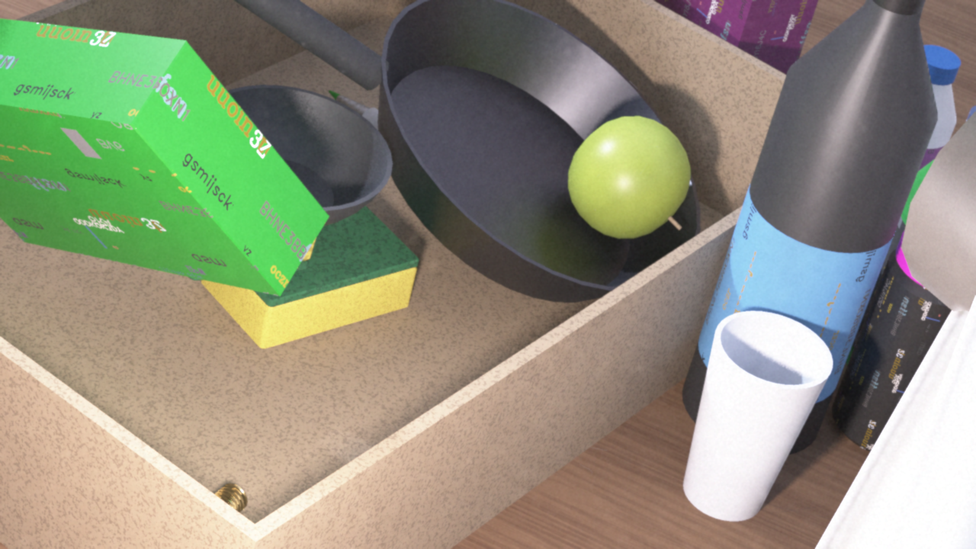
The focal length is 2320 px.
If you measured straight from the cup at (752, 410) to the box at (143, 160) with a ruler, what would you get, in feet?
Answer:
The distance is about 1.2 ft.
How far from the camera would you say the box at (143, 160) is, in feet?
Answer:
That's 3.8 ft.
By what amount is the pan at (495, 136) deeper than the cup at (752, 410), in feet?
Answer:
About 0.7 ft further away.
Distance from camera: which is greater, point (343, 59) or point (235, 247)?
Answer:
Point (343, 59) is further.
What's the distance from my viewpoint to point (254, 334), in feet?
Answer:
About 4.5 ft from the camera.
